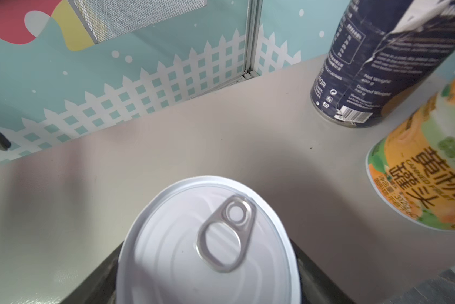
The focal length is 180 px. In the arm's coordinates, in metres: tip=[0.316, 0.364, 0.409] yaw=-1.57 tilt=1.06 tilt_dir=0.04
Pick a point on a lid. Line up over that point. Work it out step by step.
Lid: at (207, 260)
Where the gripper would land: (205, 251)
Gap right in the image: about 0.002 m
Gap up in the image: about -0.005 m
Image right, in the arm's axes = (cos(yaw), sin(yaw)) = (cos(-1.57), sin(-1.57)) = (0.001, -1.000)
Image up, in the arm's axes = (-sin(yaw), cos(yaw)) = (1.000, 0.001)
Move = gap right * image right + gap up * image up = 0.002 * (0.001, -1.000) + (-0.005) * (1.000, 0.001) = (-0.005, -0.002) m
Target = tip + move = (0.316, 0.364) + (-0.005, -0.002) = (0.311, 0.362) m
Length of the move = sqrt((-0.005)^2 + (-0.002)^2) = 0.005 m
Lined up before the move (within 0.02 m)? 0.005 < 0.02, so yes
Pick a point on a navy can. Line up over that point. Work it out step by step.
Navy can: at (400, 32)
Where the gripper would land: (205, 251)
Gap right in the image: about 0.119 m
Gap up in the image: about 0.103 m
Image right, in the arm's axes = (cos(yaw), sin(yaw)) = (cos(-1.57), sin(-1.57)) = (0.001, -1.000)
Image up, in the arm's axes = (-sin(yaw), cos(yaw)) = (1.000, 0.001)
Move = gap right * image right + gap up * image up = 0.119 * (0.001, -1.000) + 0.103 * (1.000, 0.001) = (0.103, -0.119) m
Target = tip + move = (0.316, 0.364) + (0.103, -0.119) = (0.419, 0.245) m
Length of the move = sqrt(0.103^2 + (-0.119)^2) = 0.157 m
Lined up before the move (within 0.02 m)? 0.157 >= 0.02, so no
